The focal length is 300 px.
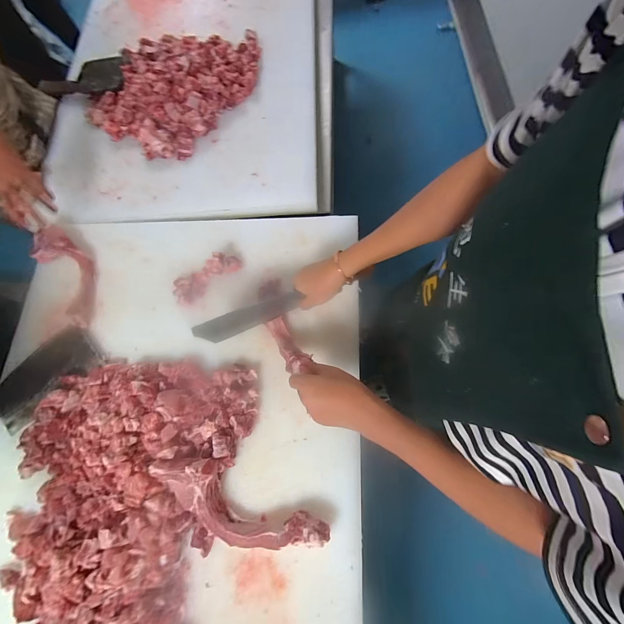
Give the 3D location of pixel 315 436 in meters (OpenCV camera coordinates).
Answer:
(0.007, 0.232, 0.558)

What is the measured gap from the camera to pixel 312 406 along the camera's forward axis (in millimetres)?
443

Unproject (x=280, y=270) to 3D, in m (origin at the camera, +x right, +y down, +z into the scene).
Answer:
(-0.074, -0.099, 0.693)

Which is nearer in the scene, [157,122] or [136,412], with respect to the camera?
[136,412]

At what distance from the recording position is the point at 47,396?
0.584 metres

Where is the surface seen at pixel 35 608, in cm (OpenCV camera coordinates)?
(-45.9, 49.1, 50.0)

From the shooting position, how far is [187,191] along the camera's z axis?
2.428 feet

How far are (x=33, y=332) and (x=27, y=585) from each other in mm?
463

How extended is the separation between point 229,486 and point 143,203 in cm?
68.2

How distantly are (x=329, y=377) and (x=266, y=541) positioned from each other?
0.292m

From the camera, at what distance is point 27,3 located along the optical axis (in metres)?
1.194

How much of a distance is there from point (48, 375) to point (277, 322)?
1.625 feet

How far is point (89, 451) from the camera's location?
52.9 cm

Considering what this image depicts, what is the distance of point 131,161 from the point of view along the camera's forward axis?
30.58 inches

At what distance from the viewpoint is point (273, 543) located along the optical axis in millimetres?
480

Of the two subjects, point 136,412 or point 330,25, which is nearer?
point 136,412

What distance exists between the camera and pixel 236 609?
1.606 ft

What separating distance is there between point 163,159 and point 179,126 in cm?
9.3

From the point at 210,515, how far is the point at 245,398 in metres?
0.194

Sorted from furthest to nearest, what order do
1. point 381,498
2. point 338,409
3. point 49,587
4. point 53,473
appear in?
point 381,498
point 53,473
point 49,587
point 338,409

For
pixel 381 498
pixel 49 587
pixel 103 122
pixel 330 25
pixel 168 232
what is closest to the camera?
pixel 49 587

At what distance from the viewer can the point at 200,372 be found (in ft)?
1.962

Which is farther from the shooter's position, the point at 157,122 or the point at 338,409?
the point at 157,122
